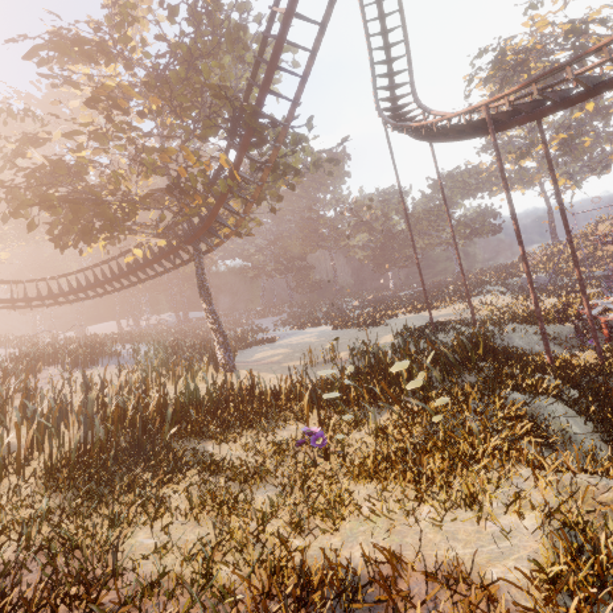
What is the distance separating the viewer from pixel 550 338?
20465mm

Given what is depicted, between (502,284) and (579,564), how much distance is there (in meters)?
42.1

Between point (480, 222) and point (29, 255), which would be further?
point (480, 222)

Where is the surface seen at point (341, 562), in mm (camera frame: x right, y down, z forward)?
(397, 3184, 5678)

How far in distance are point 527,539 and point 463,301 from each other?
1249 inches

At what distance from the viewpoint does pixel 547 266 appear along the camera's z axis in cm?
4928

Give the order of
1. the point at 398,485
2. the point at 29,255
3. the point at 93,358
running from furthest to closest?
1. the point at 29,255
2. the point at 93,358
3. the point at 398,485

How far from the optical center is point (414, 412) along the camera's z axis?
34.4ft

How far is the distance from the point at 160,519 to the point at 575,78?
1534 centimetres

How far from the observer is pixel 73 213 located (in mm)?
15448

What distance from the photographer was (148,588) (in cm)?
451

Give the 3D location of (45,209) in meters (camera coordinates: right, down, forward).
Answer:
(-10.18, -3.79, 15.25)

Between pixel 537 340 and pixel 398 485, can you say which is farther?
pixel 537 340

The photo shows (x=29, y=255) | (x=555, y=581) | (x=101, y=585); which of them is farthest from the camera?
(x=29, y=255)

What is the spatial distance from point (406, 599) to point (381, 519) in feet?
6.50

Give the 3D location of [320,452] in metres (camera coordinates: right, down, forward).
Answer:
(0.24, 3.11, 9.50)

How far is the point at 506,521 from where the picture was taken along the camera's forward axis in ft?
19.4

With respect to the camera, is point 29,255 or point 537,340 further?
point 29,255

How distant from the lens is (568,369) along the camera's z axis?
14445 mm

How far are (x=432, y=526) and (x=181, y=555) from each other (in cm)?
325

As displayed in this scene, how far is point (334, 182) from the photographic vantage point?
239ft

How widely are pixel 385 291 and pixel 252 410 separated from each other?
6005 cm

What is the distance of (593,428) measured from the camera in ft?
35.1
